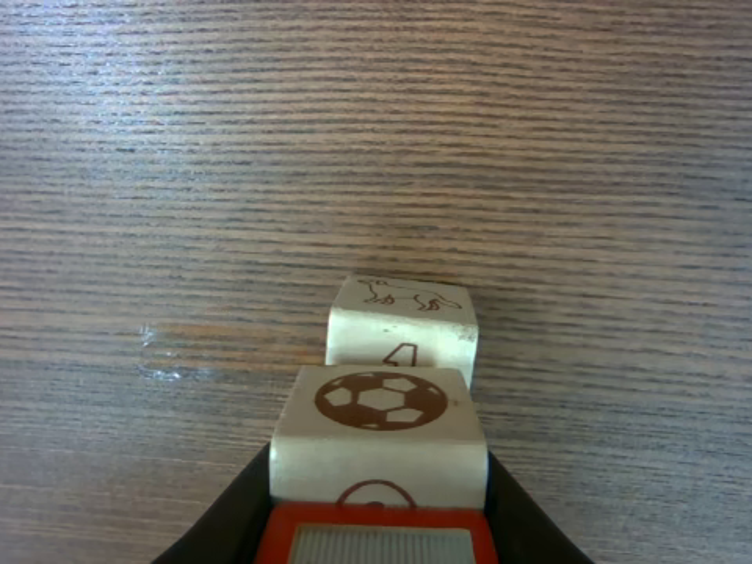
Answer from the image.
In the image, to move the red drawing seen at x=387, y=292 to the pale wooden cube seen at x=376, y=444, is the direction down or up? down
In this wrist-camera image, is the pale wooden cube seen at x=376, y=444 farther from the camera than the red drawing or closer to it? closer
